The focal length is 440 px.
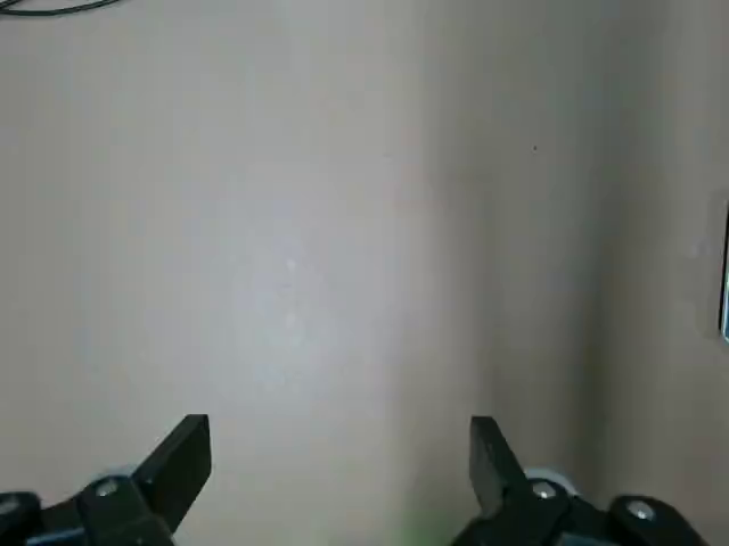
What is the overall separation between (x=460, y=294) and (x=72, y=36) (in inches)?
23.24

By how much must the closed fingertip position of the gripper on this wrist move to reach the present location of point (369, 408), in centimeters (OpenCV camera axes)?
(1.3, 13.7, 48.4)

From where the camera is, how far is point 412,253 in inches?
23.27

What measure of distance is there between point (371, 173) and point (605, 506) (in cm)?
60.8

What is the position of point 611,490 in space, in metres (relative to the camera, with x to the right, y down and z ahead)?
(0.369, 0.320, 0.660)

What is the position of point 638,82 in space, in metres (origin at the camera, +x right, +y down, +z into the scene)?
(0.336, -0.244, 0.541)

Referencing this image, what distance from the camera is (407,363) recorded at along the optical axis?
0.624m

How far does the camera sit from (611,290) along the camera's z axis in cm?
59.7

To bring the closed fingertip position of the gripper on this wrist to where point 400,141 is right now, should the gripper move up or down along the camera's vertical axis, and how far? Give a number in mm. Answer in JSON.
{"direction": "up", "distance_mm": 226}

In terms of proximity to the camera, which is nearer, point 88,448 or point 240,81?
point 240,81

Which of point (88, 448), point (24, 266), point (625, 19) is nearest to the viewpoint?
point (625, 19)

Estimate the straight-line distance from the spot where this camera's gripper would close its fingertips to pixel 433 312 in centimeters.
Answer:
46.3

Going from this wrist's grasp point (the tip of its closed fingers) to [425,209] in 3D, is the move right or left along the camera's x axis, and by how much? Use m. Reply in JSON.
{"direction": "right", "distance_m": 0.085}

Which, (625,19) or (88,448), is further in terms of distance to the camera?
(88,448)

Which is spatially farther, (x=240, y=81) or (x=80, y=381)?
(x=80, y=381)

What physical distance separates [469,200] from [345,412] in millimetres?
345

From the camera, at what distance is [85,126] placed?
56.4 cm

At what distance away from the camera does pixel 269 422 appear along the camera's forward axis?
0.648 meters

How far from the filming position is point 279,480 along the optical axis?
0.668 m

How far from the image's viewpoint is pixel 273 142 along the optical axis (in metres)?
0.564

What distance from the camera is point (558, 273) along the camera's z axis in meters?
0.593

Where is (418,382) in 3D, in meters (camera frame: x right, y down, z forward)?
(0.074, 0.148, 0.630)

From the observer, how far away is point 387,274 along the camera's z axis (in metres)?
0.598

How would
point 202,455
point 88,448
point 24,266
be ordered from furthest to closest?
point 88,448, point 24,266, point 202,455

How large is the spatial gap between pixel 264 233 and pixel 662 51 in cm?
54.4

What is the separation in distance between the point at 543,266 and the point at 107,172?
1.940 feet

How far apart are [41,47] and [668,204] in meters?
0.820
